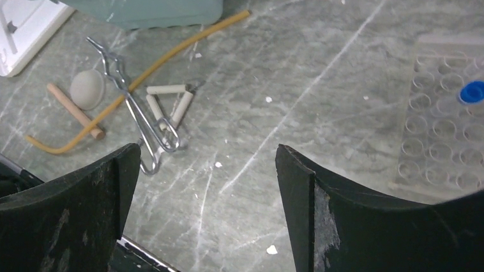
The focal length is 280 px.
The forward distance from the fingertips along the tool axis to the tan rubber hose near (236, 18) is two hundred thirty-one millimetres.
Counting only the direction the gripper points, the blue cap near (471, 93) is ahead of the jaw tips by forty-four millimetres.
Compared with the jaws, the blue cap near (471, 93) is off to the right.
The side of the gripper that the tan rubber hose near (236, 18) is on is the right.
